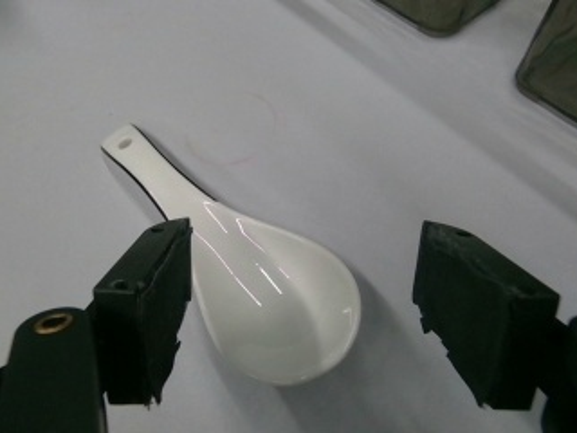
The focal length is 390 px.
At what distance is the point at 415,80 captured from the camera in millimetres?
164

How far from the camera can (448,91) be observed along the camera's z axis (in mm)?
159

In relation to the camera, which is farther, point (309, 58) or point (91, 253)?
point (309, 58)

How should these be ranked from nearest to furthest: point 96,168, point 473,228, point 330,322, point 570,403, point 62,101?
point 570,403
point 330,322
point 473,228
point 96,168
point 62,101

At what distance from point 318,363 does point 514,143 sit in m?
0.105

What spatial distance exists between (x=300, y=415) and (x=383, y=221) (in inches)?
2.65

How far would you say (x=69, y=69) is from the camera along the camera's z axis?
19.8cm

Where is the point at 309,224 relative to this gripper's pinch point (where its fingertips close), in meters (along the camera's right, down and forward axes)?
(0.005, -0.004, 0.027)

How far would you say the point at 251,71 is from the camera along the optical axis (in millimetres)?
179

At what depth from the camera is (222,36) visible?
0.193 meters

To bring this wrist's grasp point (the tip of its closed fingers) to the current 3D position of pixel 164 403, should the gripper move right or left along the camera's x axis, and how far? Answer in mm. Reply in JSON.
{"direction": "left", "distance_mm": 40}

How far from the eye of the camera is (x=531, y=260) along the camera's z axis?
0.408 ft

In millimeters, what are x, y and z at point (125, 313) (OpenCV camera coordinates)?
(-27, 16, 64)

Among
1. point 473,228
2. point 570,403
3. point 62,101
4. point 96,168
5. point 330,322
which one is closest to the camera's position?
point 570,403

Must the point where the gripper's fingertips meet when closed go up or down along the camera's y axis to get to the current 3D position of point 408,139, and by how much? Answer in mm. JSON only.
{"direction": "up", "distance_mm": 36}

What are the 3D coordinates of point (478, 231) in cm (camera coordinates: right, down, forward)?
(6.2, 0.5, 13.1)

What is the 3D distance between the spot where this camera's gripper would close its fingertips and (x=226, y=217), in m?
0.024

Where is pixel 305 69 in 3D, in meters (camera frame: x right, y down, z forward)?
(0.007, -0.066, 0.175)

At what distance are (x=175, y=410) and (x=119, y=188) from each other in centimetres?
8.9

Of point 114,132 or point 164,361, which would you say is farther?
point 114,132

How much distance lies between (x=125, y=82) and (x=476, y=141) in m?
0.159

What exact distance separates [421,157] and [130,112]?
12.8 cm

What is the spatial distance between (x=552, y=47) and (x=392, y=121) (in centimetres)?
5.6

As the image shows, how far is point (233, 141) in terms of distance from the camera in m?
0.162

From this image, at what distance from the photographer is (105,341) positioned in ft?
0.212

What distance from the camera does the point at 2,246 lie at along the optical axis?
0.152 m

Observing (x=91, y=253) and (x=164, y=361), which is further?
(x=91, y=253)
